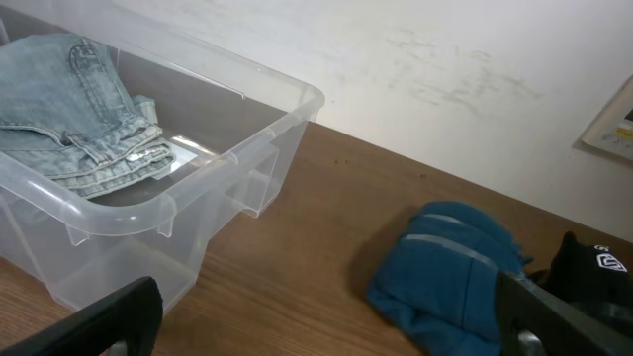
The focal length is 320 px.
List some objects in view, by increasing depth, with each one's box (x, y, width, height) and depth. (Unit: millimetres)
1. folded blue cloth: [367, 202, 163, 154]; 272 mm
2. black fabric item: [541, 232, 92, 105]; 287 mm
3. folded blue denim jeans: [0, 34, 174, 164]; 341 mm

